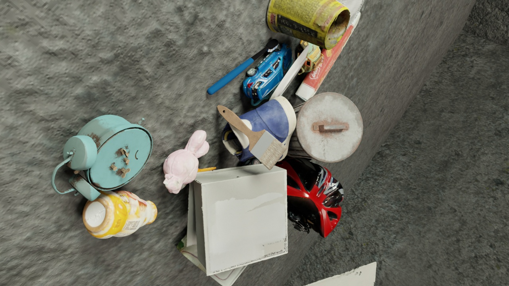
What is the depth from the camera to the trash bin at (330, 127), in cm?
75.4
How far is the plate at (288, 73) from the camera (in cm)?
69.0
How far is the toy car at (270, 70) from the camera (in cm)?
65.5
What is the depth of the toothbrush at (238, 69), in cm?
60.3
